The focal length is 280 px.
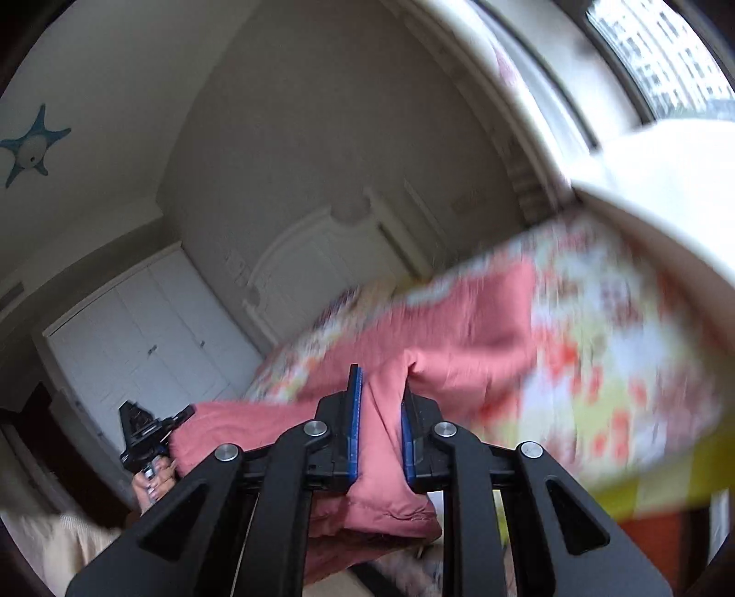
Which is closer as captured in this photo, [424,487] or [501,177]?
[424,487]

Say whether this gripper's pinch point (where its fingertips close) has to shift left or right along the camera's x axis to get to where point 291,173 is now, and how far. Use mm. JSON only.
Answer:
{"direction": "left", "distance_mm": 465}

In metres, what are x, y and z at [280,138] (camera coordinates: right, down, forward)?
(-0.529, -1.016, 1.475)

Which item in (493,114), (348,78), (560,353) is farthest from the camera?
(348,78)

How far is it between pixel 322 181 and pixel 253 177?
546 mm

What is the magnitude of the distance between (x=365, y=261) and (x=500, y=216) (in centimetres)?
83.5

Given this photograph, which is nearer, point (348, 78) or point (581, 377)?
point (581, 377)

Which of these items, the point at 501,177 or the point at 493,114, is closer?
the point at 493,114

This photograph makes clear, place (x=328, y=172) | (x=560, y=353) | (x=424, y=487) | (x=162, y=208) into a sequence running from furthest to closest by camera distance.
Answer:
(x=162, y=208) → (x=328, y=172) → (x=560, y=353) → (x=424, y=487)

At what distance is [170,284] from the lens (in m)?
2.294

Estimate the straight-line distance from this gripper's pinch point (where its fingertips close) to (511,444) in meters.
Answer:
0.204

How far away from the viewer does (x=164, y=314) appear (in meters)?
2.175

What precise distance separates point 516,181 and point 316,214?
46.46 inches

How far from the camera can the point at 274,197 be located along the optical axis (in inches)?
67.57

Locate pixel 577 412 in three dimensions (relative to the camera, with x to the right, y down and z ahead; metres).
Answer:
(0.191, 0.099, 0.189)

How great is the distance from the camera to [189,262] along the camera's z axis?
249.4 cm

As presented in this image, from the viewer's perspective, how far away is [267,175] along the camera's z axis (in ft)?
5.399

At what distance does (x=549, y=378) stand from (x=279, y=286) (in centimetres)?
207.0

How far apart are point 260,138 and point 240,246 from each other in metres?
0.879

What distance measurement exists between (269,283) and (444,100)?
1776 mm

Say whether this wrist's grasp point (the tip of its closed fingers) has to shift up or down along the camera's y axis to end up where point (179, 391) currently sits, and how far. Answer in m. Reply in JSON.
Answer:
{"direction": "down", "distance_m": 0.757}

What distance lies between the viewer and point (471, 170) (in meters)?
1.224

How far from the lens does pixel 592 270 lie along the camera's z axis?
314 millimetres

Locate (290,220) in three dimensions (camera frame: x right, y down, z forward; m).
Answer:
(-0.503, -0.548, 1.770)

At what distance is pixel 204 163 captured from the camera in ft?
5.819

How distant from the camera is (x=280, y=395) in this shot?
79.6cm

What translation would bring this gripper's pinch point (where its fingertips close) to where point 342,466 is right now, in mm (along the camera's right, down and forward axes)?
(-8, 10, -59)
